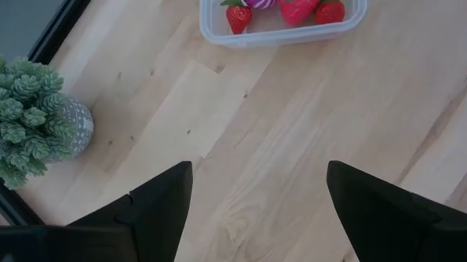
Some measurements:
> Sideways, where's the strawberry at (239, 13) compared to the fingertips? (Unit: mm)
10 millimeters left.
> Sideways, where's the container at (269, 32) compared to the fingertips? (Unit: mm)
21 millimeters right.
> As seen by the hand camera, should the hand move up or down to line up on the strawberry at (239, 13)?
Up.
